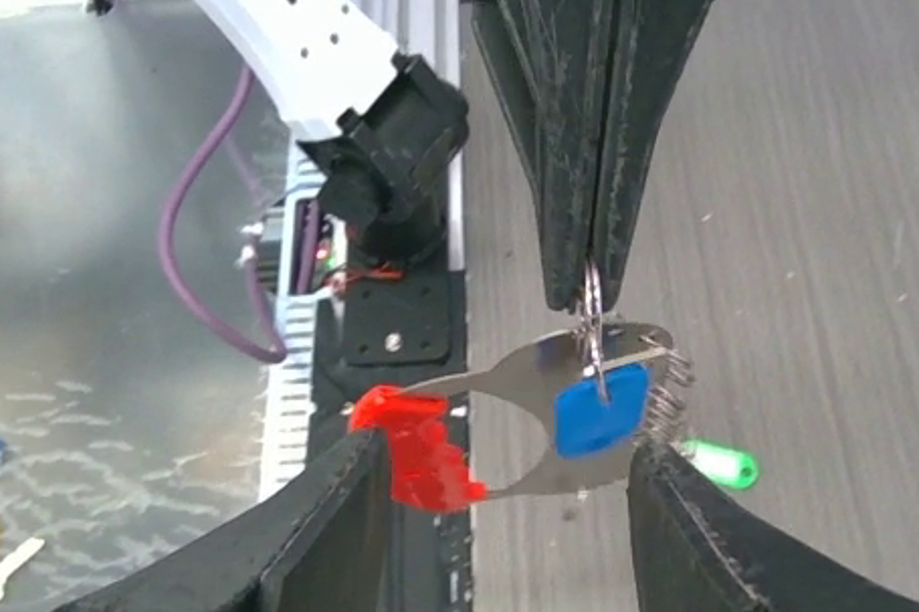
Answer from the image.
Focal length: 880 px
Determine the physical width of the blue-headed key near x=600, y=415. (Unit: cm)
2.2 centimeters.
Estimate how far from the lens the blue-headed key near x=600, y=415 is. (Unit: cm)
19.3 centimeters.
